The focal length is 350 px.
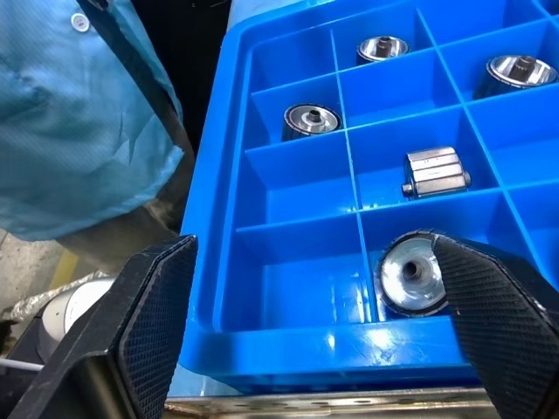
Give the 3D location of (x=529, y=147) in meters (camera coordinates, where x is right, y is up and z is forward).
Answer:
(0.126, 0.033, 0.166)

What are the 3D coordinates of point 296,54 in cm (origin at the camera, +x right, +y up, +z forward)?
(1.5, 10.7, 22.8)

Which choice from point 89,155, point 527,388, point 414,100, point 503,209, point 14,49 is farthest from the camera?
point 89,155

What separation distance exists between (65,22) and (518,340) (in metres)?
0.440

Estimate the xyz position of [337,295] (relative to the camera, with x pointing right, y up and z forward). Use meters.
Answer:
(0.029, -0.037, 0.154)

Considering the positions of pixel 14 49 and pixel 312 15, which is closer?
pixel 312 15

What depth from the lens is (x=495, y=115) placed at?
0.156m

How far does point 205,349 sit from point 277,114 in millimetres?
145

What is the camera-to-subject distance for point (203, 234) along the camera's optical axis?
5.29 inches

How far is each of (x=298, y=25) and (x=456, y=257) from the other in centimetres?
18.8

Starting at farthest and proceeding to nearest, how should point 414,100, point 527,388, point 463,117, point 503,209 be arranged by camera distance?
point 414,100
point 463,117
point 503,209
point 527,388

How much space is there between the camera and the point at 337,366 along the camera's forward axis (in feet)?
0.323

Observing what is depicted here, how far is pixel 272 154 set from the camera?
0.582 ft

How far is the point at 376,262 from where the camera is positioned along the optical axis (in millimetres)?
154

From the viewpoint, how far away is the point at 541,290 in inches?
2.63

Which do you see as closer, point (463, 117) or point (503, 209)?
point (503, 209)

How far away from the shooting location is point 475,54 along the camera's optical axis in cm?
17.8

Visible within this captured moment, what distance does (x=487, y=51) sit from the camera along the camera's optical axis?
17.7cm

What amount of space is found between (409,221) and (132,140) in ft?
1.346

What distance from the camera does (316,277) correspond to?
162 millimetres

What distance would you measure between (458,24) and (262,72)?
126mm

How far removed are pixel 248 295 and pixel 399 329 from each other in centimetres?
7.0

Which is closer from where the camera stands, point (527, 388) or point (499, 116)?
point (527, 388)
